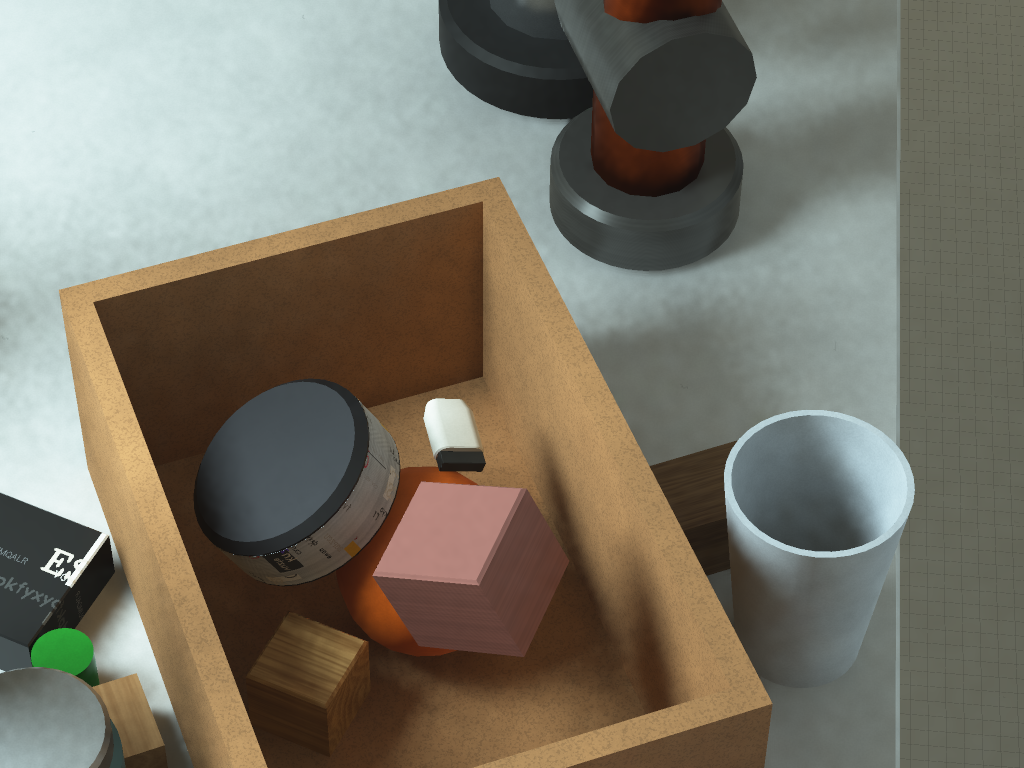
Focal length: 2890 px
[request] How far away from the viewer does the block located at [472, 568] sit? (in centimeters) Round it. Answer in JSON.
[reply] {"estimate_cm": 112}
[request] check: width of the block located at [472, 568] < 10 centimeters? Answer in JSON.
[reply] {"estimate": true}
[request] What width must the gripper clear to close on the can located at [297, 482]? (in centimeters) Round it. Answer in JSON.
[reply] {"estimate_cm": 8}
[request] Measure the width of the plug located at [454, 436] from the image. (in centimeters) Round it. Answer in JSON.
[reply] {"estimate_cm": 2}
